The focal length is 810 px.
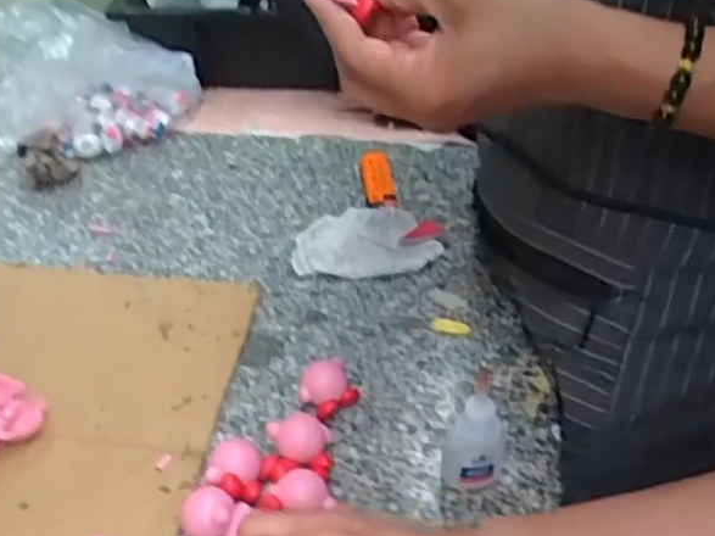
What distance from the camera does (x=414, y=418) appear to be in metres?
0.51

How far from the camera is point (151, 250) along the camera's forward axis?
0.65 meters

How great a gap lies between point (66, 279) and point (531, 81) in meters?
0.40

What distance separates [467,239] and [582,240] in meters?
0.18

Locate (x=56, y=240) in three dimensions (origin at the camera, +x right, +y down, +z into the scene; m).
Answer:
(-0.250, -0.023, 0.663)

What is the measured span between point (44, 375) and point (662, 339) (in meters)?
0.38

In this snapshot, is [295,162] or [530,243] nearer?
[530,243]

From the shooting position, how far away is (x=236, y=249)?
2.131 ft

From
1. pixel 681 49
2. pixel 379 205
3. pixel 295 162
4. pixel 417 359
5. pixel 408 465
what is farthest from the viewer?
pixel 295 162

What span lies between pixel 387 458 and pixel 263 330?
14.1cm

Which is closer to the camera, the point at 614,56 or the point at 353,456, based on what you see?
the point at 614,56

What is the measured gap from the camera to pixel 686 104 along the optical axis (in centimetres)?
34.9

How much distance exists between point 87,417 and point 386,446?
187 millimetres

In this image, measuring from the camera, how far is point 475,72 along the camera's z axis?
35.5 cm

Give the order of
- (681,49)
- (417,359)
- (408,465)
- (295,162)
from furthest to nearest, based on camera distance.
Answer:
1. (295,162)
2. (417,359)
3. (408,465)
4. (681,49)

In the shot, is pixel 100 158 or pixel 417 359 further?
pixel 100 158

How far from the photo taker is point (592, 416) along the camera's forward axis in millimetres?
505

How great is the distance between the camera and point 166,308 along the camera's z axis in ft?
1.90

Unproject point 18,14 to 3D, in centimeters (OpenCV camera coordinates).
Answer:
(-34.2, -25.7, 80.5)

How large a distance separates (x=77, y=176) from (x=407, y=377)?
15.18 inches

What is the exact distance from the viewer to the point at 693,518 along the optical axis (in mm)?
368

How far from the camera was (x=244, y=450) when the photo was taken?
0.46m

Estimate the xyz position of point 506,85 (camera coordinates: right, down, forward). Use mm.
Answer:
(65, -80, 361)
